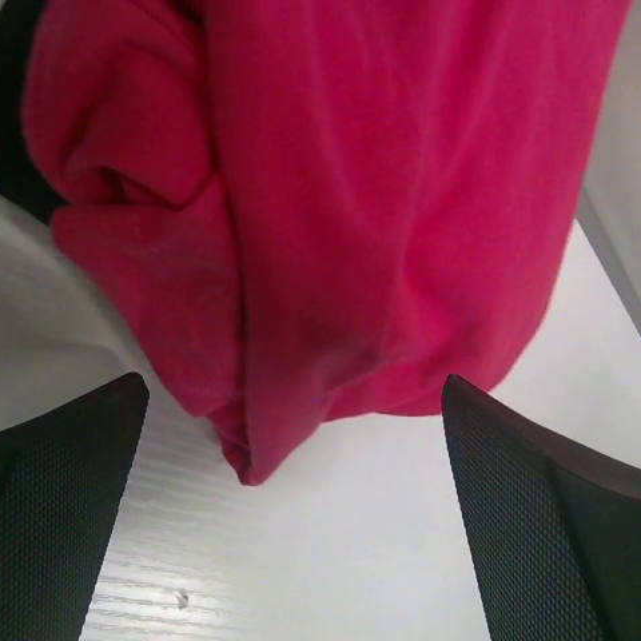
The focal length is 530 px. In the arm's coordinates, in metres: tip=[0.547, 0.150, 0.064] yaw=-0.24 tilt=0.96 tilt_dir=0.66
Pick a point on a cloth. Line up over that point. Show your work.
Cloth: at (321, 192)
Going straight down, the gripper lands at: (289, 384)
Error right in the picture ≈ -0.016 m, after correcting for the viewing angle (in raw pixels, the point is right of the landing spot)
Error up in the picture ≈ 0.051 m
Picture right, in the arm's axes = (cos(yaw), sin(yaw)) = (cos(-0.24), sin(-0.24)) = (0.971, -0.238)
Picture up, in the arm's axes = (-sin(yaw), cos(yaw)) = (0.238, 0.971)
Move = error right * picture right + error up * picture up = -0.016 * (0.971, -0.238) + 0.051 * (0.238, 0.971) = (-0.003, 0.053) m
Target = tip + move = (0.547, 0.150) + (-0.003, 0.053) = (0.544, 0.203) m
Distance to move = sqrt((-0.003)^2 + 0.053^2) = 0.053 m
Already lined up (within 0.02 m)? 0.053 >= 0.02, so no
